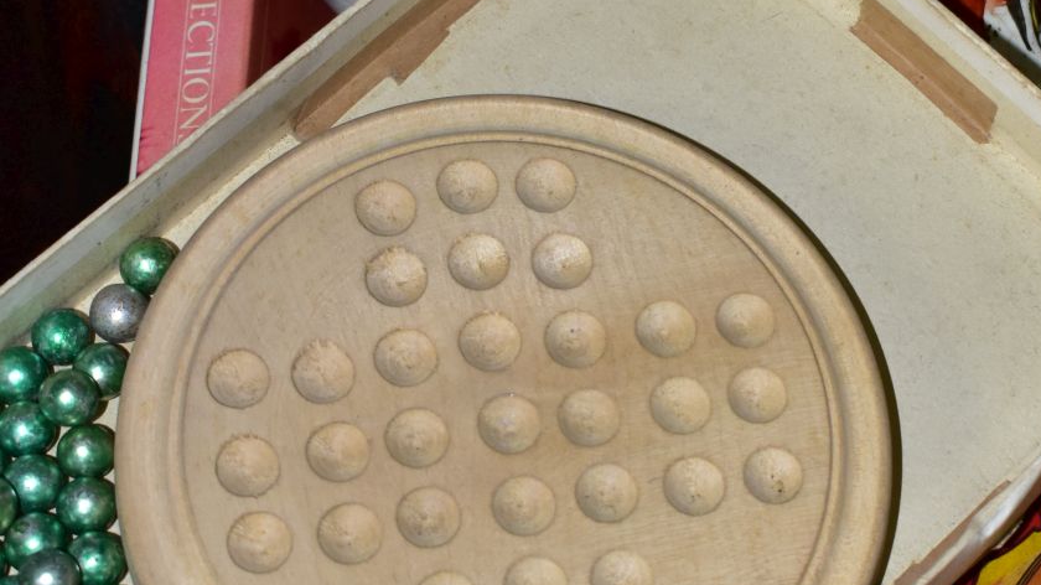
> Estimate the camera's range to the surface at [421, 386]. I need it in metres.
0.728
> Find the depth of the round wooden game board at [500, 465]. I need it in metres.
0.723
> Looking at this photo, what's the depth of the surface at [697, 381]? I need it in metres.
0.727
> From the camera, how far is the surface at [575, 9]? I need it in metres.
0.782
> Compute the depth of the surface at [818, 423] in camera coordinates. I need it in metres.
0.720
